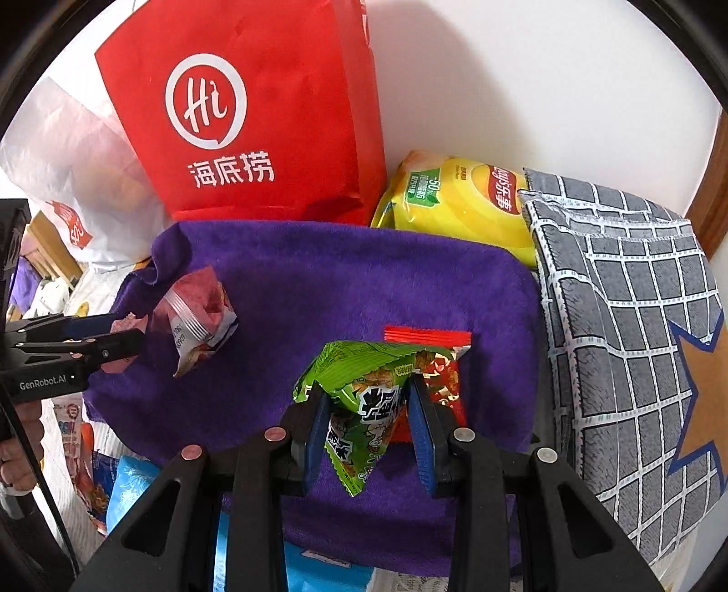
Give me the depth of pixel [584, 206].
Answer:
about 18 cm
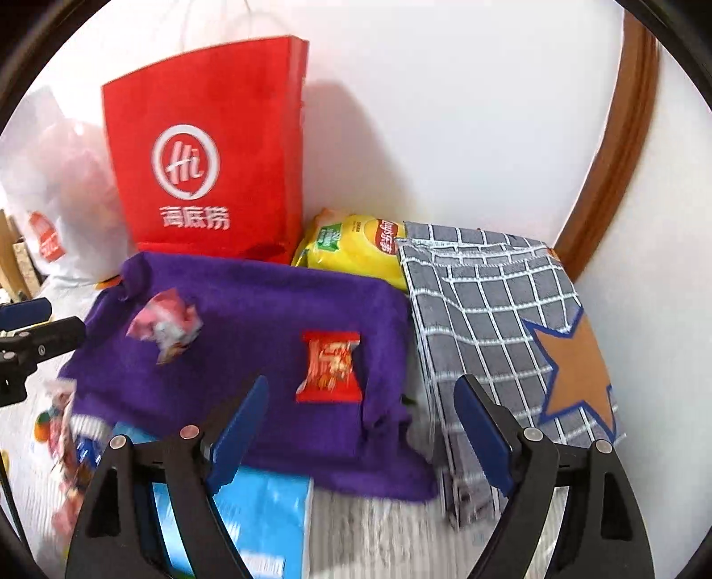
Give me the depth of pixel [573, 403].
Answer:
about 21 cm
